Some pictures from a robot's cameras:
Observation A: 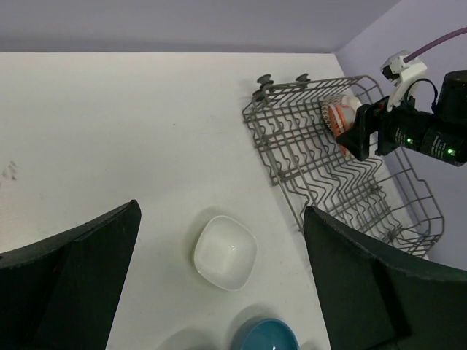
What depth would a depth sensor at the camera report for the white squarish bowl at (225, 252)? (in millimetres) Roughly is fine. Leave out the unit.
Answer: 474
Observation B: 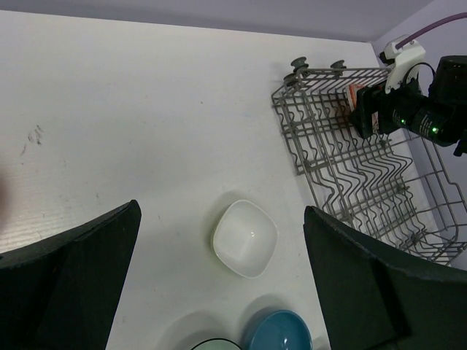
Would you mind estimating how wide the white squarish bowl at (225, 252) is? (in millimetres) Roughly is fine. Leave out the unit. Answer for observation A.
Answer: 96
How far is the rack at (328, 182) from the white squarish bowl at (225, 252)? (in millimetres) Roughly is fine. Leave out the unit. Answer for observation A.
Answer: 326
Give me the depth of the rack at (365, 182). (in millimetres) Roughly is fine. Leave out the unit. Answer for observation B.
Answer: 651
